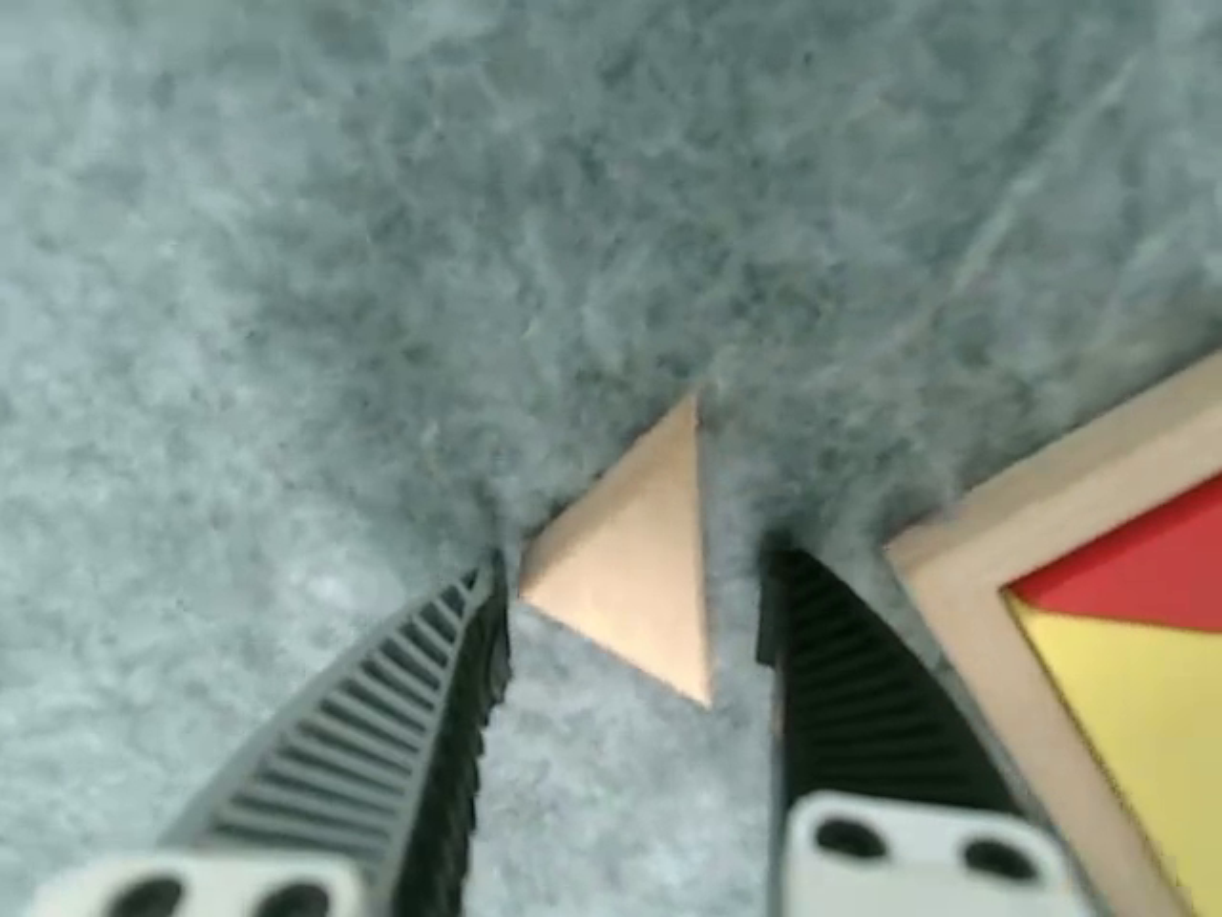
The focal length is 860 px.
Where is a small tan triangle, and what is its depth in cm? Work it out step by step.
Location: (640, 545)
Opposite edges: (524, 558), (701, 550)
Size in pixels = √((701 − 524)² + (558 − 550)²) = 177 px
Physical size ≈ 2.5 cm
Distance = focal length × physical size / size in pixels = 860 × 2.5 / 177 = 12.1 cm
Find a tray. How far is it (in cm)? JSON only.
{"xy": [1070, 505], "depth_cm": 11.2}
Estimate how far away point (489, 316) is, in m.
0.107
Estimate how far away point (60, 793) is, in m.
0.141
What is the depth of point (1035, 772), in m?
0.131
